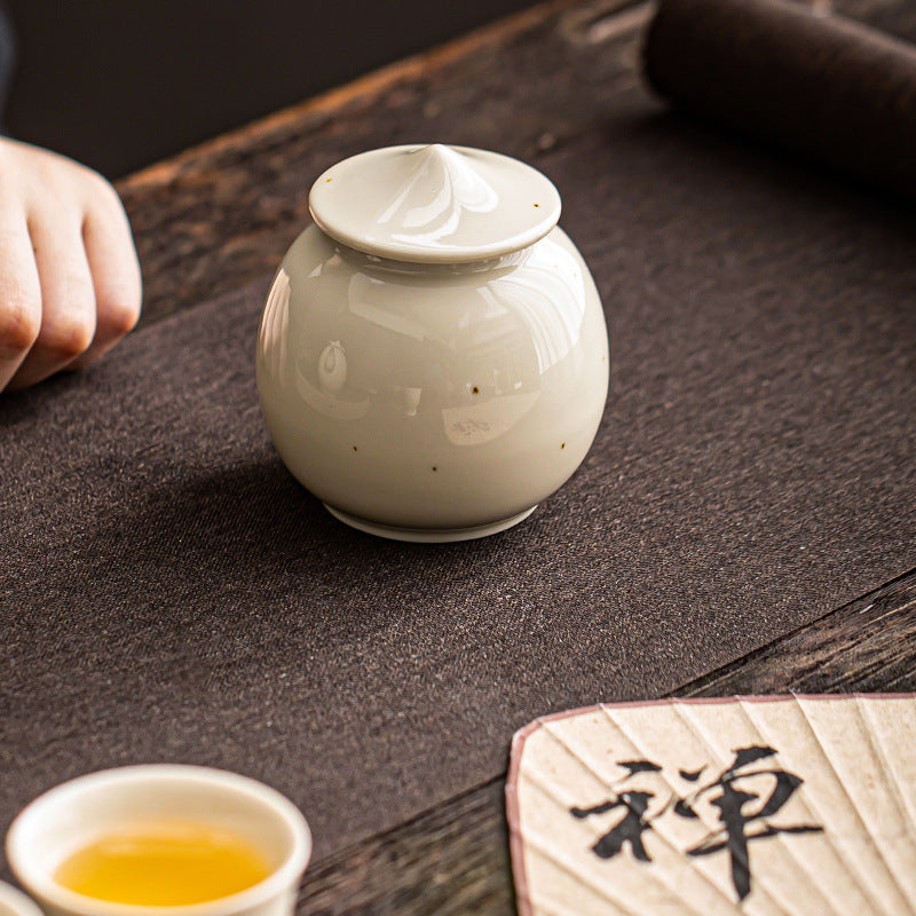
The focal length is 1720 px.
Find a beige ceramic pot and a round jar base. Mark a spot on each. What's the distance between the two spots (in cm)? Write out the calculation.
Beige ceramic pot: pixel (433, 345), depth ≈ 44.2 cm
Round jar base: pixel (428, 532), depth ≈ 48.7 cm
Difference in the image plane ≈ 5.0 cm
Depth difference = 48.7 - 44.2 = 4.5 cm
Total distance = sqrt(difference in the image plane^2 + depth difference^2) = sqrt(5.0^2 + 4.5^2) = 6.7 cm
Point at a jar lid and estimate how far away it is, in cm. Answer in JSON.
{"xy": [434, 203], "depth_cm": 44.6}
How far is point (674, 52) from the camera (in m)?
0.729
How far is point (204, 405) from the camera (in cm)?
55.0
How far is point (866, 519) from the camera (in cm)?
50.4
